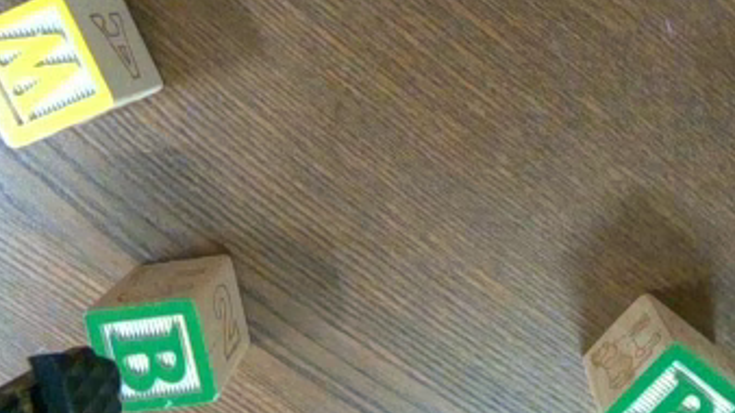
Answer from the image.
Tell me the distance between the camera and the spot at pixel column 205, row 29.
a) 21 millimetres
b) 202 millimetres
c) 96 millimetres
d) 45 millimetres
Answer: b
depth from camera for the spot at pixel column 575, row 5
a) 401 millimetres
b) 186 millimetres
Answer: b
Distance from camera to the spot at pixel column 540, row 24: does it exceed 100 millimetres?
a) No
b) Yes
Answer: b
